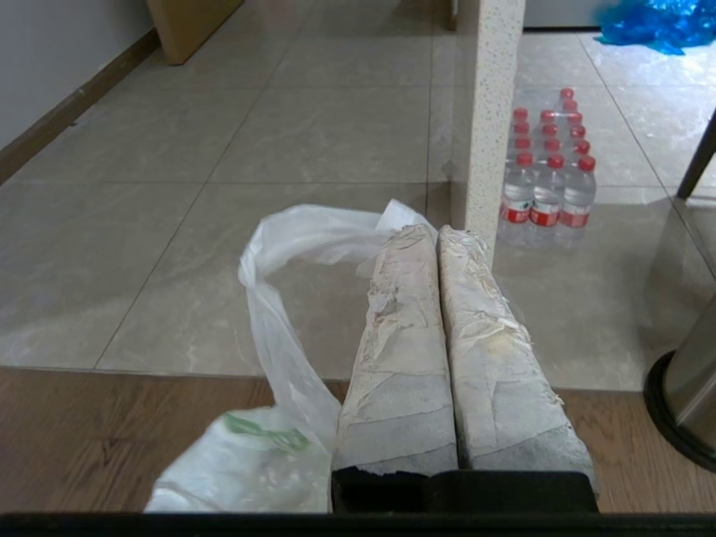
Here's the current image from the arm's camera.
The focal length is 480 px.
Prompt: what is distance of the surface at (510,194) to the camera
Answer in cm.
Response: 99.1 centimeters.

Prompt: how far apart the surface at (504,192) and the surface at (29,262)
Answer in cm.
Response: 109.5 centimeters.

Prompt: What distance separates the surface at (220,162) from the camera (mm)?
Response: 1436 millimeters.

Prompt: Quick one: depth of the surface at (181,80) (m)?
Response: 1.898 meters.

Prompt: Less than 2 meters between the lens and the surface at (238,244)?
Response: Yes.

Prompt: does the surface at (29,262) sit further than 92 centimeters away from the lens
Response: Yes.

